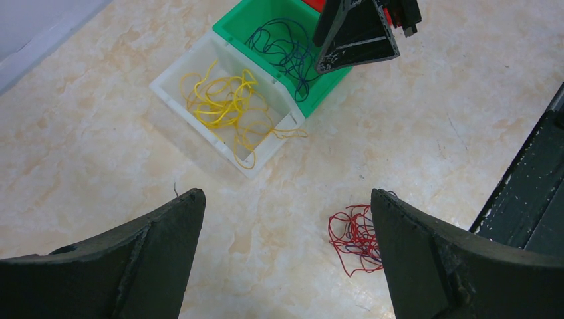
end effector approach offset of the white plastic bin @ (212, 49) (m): 0.309
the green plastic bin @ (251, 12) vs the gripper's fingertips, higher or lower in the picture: higher
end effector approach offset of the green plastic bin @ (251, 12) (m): 0.375
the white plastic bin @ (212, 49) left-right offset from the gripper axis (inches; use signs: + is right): -4.3
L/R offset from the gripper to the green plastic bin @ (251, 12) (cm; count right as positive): -5.5
